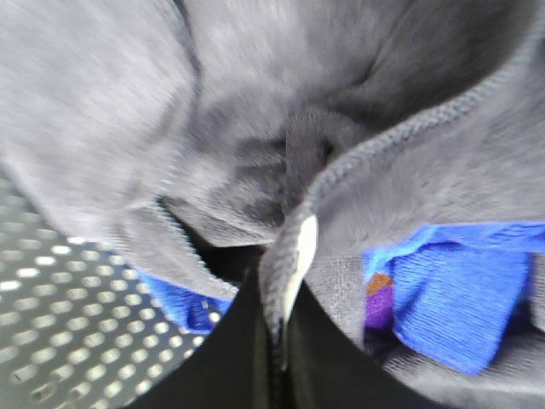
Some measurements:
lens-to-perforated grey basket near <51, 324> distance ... 18 cm
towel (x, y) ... <281, 102>
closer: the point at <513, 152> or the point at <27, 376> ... the point at <513, 152>
